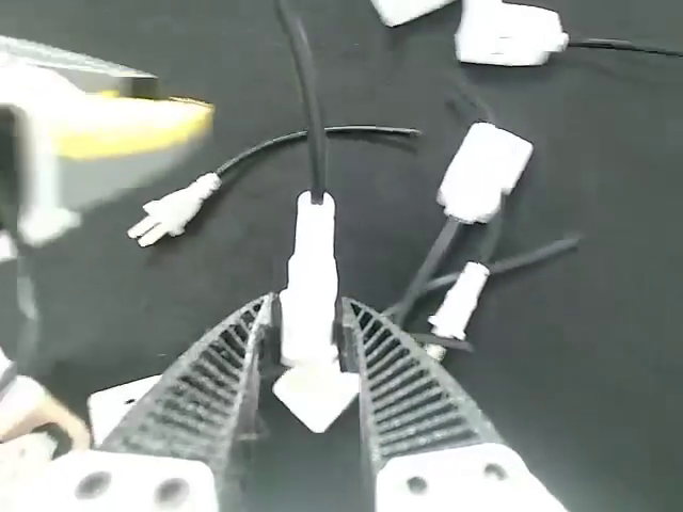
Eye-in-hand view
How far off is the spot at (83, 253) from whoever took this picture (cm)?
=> It's roughly 27.8 centimetres from the lens.
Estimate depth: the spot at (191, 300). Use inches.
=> 10.5 inches or so.
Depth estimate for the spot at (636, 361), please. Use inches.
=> Roughly 9.8 inches.
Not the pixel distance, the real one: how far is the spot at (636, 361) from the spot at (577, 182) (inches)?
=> approx 4.0 inches
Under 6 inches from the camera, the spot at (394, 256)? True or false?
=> False
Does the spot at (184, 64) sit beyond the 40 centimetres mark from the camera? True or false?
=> False
